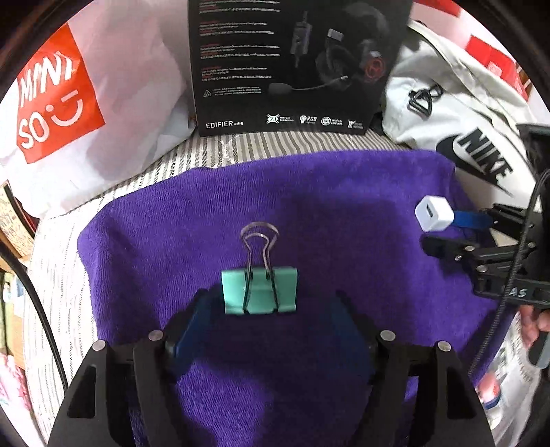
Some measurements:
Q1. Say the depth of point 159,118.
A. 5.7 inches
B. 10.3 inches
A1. A.

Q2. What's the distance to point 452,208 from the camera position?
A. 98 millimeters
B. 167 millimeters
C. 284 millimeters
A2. B.

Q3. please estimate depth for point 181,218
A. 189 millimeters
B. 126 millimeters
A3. B.

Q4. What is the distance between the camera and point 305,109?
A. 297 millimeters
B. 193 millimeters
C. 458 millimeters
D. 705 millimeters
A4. B.

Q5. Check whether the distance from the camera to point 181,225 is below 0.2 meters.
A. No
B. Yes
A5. B.

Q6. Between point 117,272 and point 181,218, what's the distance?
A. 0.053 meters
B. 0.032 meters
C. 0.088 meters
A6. A.

